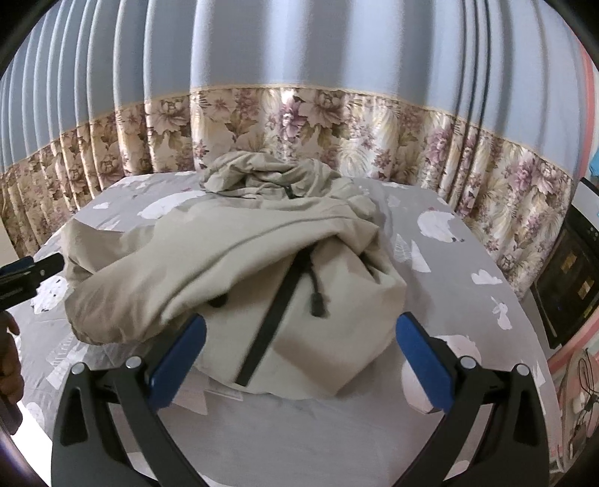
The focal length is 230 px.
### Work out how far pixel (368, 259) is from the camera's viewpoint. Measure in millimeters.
~222 mm.

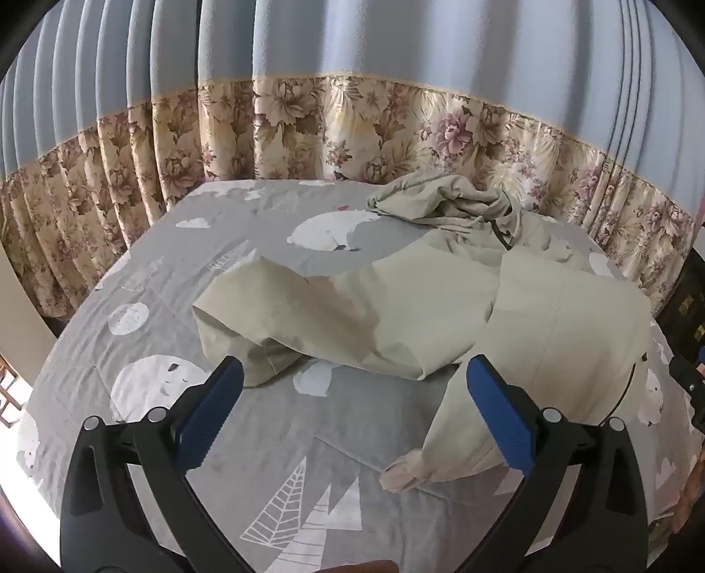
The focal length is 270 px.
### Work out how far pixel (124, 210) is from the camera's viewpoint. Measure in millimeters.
~598 mm.

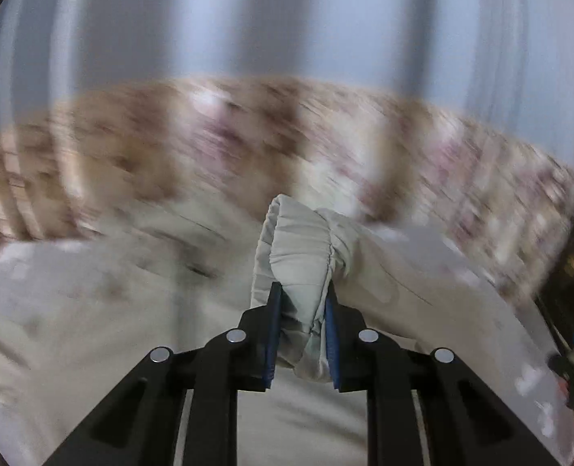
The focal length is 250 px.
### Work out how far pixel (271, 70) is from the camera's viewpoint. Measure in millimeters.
~341 mm.

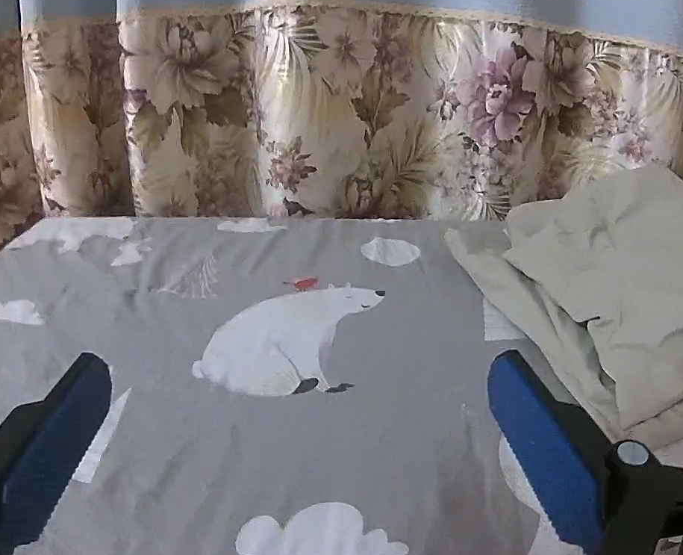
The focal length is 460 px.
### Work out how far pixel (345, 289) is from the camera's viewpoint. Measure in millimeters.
~396 mm.

